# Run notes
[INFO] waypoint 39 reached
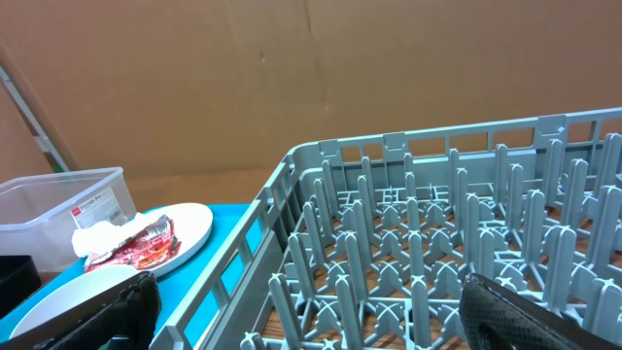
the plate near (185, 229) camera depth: 0.499 m
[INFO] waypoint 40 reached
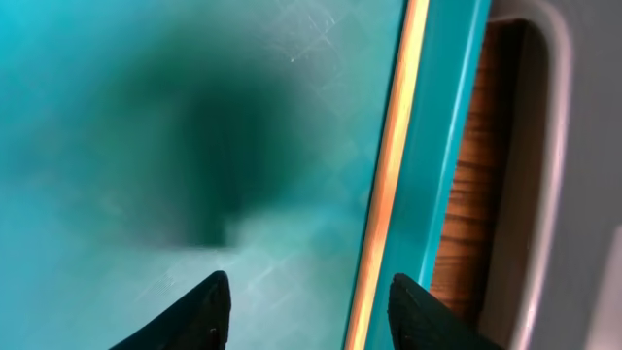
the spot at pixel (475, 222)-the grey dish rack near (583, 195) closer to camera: the grey dish rack near (583, 195)
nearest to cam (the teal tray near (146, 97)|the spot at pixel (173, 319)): the spot at pixel (173, 319)
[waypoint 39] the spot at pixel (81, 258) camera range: 0.479 m
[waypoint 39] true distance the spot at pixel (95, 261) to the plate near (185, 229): 0.123 m
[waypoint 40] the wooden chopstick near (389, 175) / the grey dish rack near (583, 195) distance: 0.053 m
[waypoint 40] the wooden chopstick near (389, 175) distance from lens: 0.112 m
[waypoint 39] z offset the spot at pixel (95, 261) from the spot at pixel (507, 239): 0.088 m
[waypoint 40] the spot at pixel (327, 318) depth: 0.127 m
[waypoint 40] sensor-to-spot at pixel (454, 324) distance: 0.064 m
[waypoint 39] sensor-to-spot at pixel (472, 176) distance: 0.432 m
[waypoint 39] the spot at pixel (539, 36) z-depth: 0.468 m
